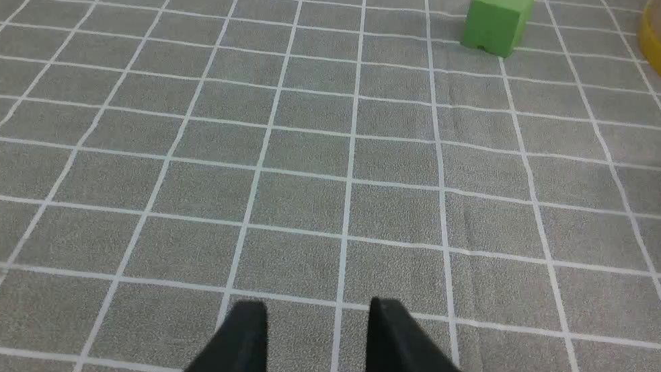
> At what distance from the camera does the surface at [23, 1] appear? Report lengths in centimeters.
About 42.6 centimeters.
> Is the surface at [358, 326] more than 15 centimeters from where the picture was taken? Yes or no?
yes
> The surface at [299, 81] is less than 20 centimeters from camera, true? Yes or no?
no
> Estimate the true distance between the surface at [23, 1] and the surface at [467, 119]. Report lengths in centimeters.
About 32.1 centimeters.
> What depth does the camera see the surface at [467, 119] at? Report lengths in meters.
The surface at [467, 119] sits about 0.371 meters away.
